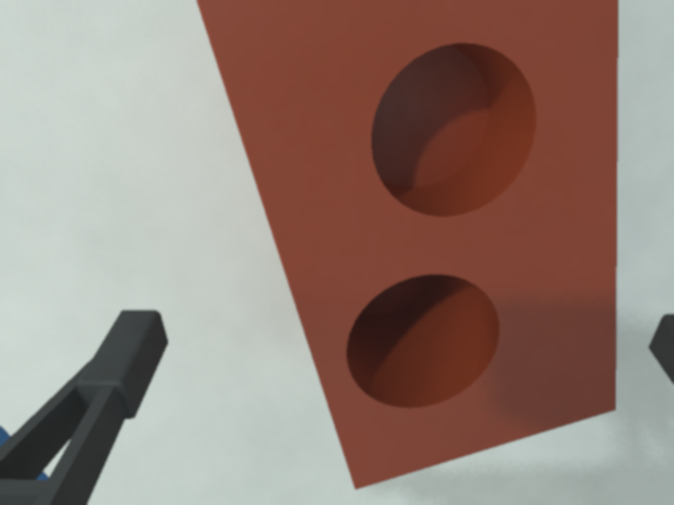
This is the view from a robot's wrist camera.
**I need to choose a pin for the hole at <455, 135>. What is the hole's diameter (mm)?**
approximately 38 millimeters

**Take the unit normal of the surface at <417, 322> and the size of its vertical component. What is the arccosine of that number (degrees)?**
approximately 90 deg

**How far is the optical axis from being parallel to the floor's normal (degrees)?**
approximately 25 deg

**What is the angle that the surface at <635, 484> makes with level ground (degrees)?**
approximately 0 deg

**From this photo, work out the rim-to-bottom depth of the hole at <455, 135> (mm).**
approximately 25 millimeters

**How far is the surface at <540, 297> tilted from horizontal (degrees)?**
approximately 0 deg

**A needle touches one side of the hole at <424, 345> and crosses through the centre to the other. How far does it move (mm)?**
approximately 42 millimeters

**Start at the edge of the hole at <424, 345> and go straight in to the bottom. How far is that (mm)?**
approximately 51 millimeters

